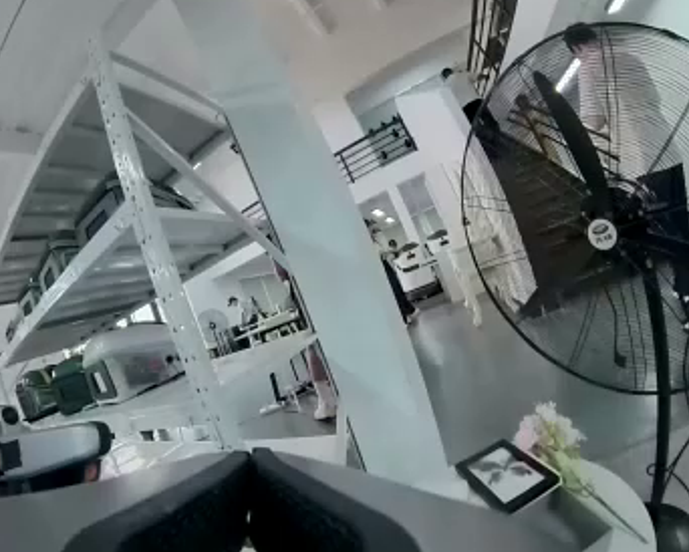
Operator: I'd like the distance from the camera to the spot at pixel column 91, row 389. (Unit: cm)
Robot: Roughly 83.3 cm from the viewpoint.
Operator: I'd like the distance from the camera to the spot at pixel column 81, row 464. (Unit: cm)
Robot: Roughly 13.2 cm from the viewpoint.
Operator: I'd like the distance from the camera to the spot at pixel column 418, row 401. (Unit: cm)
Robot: Roughly 87.0 cm from the viewpoint.
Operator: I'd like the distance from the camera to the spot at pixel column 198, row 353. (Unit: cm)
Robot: Roughly 48.3 cm from the viewpoint.
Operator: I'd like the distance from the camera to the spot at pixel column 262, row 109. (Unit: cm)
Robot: Roughly 87.6 cm from the viewpoint.
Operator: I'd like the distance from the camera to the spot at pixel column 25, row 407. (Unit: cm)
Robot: Roughly 93.7 cm from the viewpoint.
